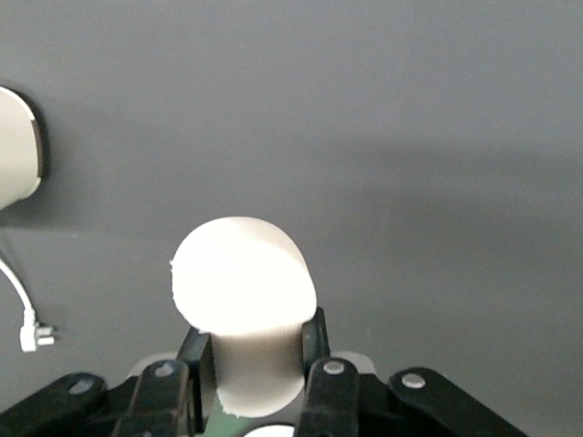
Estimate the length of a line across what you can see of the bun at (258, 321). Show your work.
Physical span ≈ 6.8 cm
Opposite edges: (211, 221), (294, 397)
Span in pixels = √((294 - 211)² + (397 - 221)²) = 195 px
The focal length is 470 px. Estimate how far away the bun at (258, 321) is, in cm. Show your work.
Distance = focal length · physical span / span in pixels = 470 · 6.8 / 195 = 16.4 cm
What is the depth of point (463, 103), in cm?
48.5
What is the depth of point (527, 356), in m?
0.581
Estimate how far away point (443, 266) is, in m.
0.550
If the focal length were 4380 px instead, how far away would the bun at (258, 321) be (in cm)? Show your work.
Distance = focal length · physical span / span in pixels = 4380 · 6.8 / 195 = 152.7 cm
